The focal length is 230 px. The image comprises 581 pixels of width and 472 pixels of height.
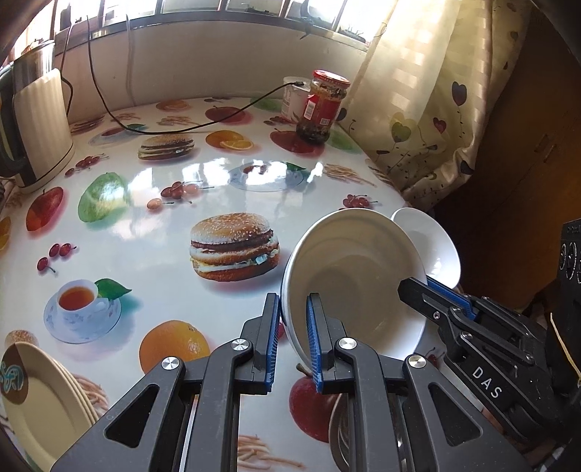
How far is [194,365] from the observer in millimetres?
65

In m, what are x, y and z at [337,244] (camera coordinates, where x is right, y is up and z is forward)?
(0.031, -0.006, 0.147)

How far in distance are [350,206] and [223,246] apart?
186 millimetres

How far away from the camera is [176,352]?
0.508 feet

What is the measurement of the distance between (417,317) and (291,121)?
0.429 metres

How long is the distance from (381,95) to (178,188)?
48.2 cm

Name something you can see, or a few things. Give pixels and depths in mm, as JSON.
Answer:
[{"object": "large white bowl", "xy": [359, 275], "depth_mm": 153}, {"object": "held bowl", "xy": [432, 246], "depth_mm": 253}]

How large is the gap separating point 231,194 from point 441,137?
59.0 cm

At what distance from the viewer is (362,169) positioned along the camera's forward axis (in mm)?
390

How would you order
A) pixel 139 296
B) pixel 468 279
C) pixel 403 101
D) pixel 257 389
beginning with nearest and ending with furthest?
pixel 257 389 < pixel 139 296 < pixel 403 101 < pixel 468 279

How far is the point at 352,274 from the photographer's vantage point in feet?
0.498

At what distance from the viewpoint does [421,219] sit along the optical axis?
25.3cm

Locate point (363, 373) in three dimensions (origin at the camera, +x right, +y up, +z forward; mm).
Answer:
(23, -43, 60)

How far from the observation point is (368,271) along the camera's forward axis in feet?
0.507

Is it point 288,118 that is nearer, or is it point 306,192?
point 306,192

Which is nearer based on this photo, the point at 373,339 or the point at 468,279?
the point at 373,339

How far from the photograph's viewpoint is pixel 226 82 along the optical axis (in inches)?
17.11

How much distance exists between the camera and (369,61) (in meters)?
0.401
